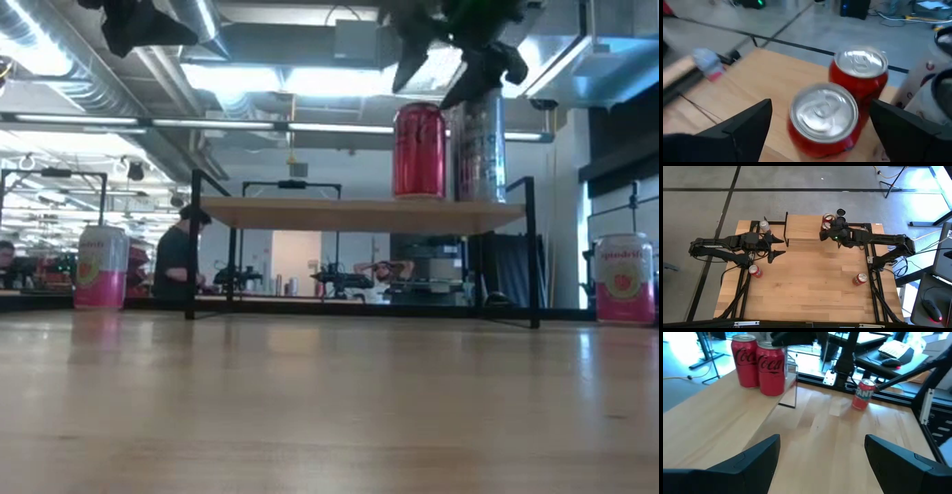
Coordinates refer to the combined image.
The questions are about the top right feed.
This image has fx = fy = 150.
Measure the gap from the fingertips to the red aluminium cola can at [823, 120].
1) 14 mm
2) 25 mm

1

